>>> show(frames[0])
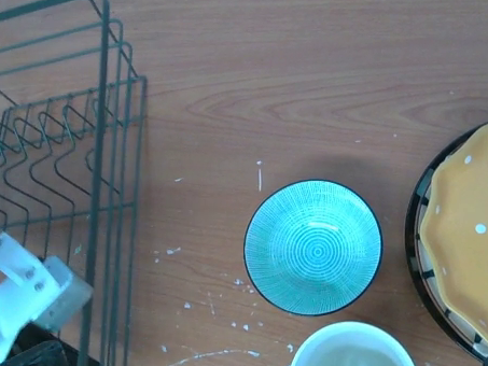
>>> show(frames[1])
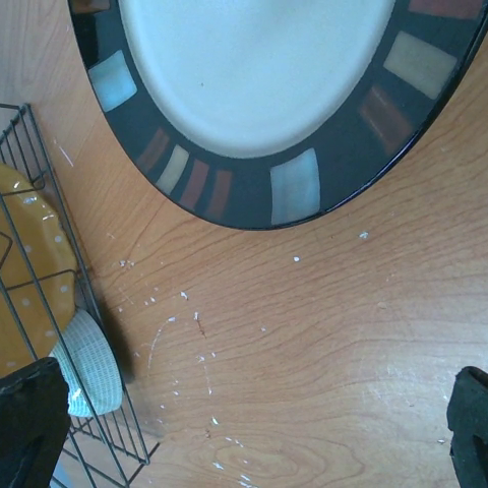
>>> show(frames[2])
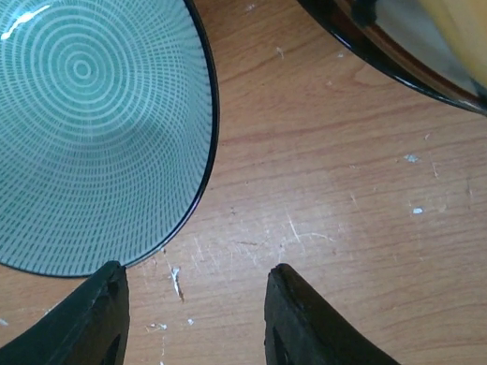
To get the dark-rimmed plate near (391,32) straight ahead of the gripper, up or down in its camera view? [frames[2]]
Up
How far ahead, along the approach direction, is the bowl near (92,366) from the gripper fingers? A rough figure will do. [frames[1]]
19 cm
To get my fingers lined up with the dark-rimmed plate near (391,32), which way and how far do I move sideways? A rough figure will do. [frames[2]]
4 cm to the right
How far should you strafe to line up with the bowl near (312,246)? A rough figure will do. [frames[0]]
3 cm to the right
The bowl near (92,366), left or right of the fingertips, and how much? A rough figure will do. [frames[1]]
15 cm to the left
